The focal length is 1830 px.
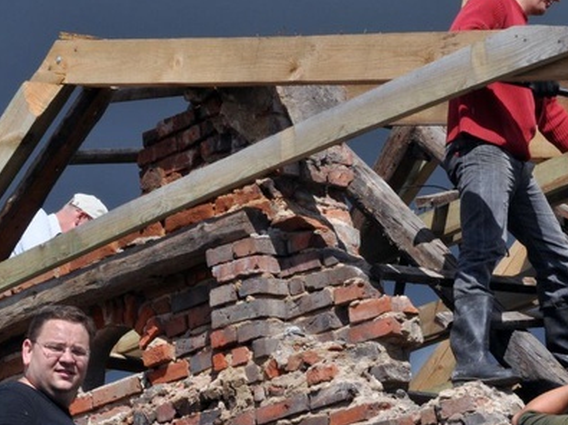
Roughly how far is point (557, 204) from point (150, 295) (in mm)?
2203

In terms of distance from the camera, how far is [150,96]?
9135mm

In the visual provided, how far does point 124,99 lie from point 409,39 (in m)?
2.28

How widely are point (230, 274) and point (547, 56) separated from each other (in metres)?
2.38

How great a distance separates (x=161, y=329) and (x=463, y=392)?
175cm

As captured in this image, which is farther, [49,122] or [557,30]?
[49,122]

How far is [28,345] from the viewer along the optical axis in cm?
588

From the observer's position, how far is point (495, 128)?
7.76m

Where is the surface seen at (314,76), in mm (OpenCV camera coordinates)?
(128, -575, 7740)

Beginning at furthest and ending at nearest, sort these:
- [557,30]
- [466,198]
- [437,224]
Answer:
1. [437,224]
2. [466,198]
3. [557,30]

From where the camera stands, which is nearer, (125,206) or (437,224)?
(125,206)

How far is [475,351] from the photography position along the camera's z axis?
7661 mm

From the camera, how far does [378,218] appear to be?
8873 millimetres

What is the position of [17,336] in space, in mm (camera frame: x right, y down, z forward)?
(-1351, 632, 9307)

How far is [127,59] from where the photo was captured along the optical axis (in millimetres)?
8518

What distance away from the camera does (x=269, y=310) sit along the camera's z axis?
27.3 ft

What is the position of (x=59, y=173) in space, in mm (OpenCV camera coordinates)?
(-1167, -206, 9530)

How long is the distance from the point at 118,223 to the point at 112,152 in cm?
154

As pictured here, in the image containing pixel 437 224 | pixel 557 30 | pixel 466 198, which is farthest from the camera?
pixel 437 224

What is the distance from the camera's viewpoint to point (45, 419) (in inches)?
231

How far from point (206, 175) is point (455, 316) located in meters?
1.25

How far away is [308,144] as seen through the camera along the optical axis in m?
7.58
